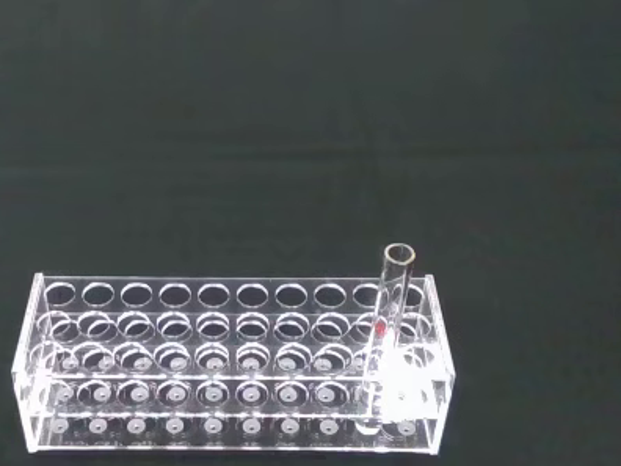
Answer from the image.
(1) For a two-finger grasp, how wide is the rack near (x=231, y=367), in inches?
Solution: 4.1 inches
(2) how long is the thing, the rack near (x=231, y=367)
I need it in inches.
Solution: 9.8 inches
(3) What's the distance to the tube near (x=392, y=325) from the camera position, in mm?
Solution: 533 millimetres
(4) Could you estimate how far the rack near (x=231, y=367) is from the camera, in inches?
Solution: 22.4 inches
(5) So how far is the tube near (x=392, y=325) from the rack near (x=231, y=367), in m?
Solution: 0.101 metres
